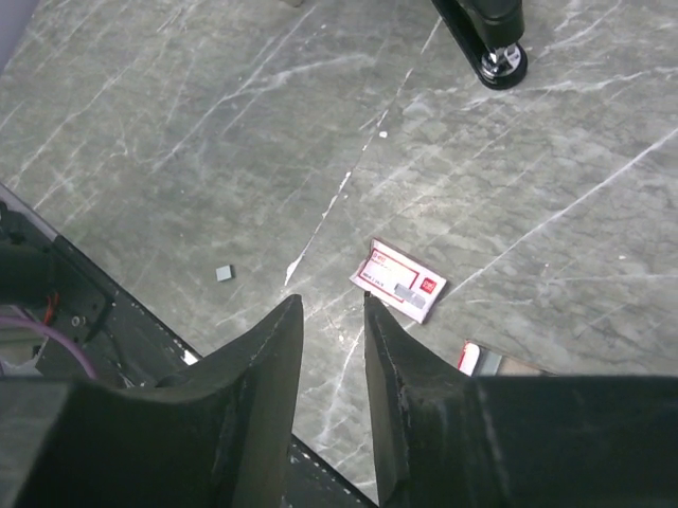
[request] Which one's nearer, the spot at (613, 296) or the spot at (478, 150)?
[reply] The spot at (613, 296).
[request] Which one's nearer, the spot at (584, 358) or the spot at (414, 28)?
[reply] The spot at (584, 358).
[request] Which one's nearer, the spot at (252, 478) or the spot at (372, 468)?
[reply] The spot at (252, 478).
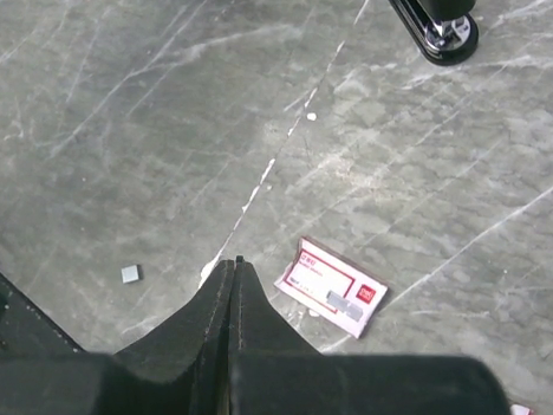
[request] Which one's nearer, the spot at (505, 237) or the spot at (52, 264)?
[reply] The spot at (505, 237).
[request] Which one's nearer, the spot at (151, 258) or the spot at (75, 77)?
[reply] The spot at (151, 258).
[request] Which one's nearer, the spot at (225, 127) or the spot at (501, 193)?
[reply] The spot at (501, 193).
